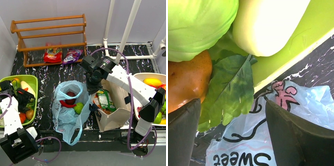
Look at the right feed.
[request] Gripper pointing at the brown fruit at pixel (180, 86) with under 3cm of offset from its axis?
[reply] nope
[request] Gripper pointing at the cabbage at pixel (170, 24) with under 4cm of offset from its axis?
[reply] nope
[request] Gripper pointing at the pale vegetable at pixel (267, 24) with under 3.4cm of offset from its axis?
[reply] nope
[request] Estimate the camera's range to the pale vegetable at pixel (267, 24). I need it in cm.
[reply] 13.3
